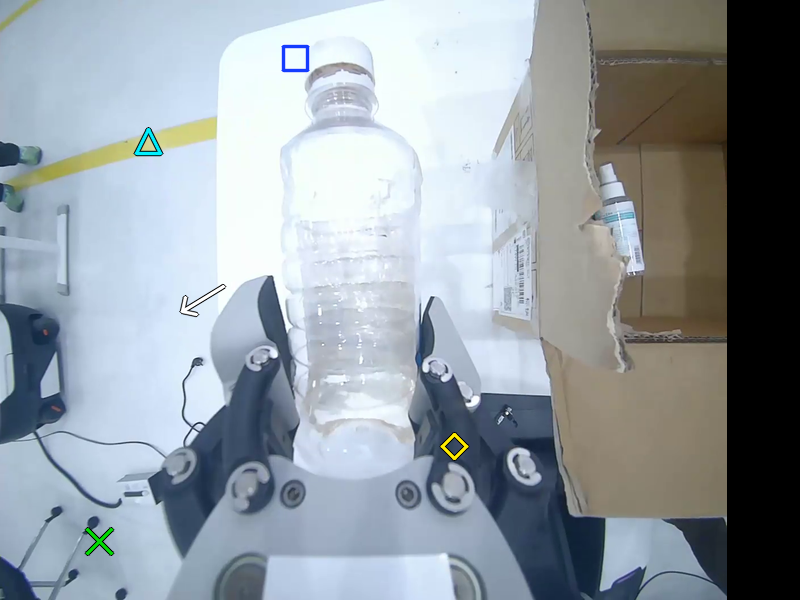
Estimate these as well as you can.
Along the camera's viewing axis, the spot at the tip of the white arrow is 1174 mm out.
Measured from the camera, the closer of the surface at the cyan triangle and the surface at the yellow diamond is the surface at the yellow diamond.
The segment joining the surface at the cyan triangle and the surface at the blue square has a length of 1276 mm.
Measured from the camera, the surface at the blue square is 416 mm away.
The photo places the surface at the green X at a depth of 1292 mm.
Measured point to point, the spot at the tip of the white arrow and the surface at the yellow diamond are 1352 mm apart.
